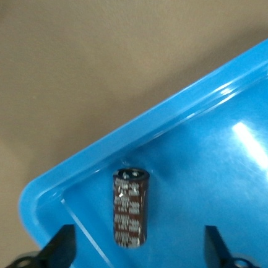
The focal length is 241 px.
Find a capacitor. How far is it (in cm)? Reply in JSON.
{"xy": [131, 208], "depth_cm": 19.0}
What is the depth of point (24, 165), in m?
0.22
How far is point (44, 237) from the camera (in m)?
0.20
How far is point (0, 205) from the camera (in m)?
0.23
